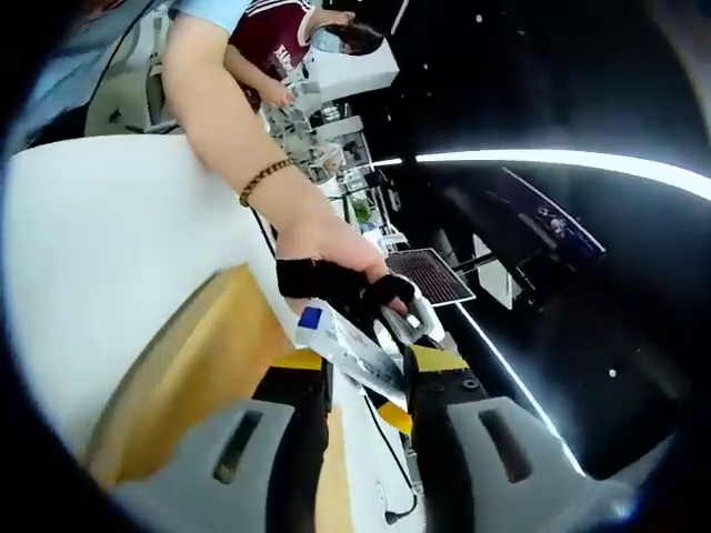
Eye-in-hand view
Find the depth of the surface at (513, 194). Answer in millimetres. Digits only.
782
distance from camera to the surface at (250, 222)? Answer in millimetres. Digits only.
261
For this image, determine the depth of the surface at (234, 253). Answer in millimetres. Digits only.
205
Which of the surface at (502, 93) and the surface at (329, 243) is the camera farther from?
surface at (502, 93)
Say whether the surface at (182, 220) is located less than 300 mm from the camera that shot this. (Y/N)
Y
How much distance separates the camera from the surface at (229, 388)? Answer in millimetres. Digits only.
91
